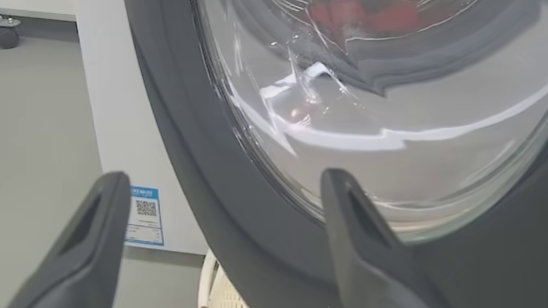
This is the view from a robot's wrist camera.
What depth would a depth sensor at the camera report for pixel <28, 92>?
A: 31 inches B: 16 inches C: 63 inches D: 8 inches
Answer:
A: 31 inches
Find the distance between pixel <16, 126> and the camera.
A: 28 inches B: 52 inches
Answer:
A: 28 inches
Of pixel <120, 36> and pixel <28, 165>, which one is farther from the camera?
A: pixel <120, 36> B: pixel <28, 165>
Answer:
B: pixel <28, 165>
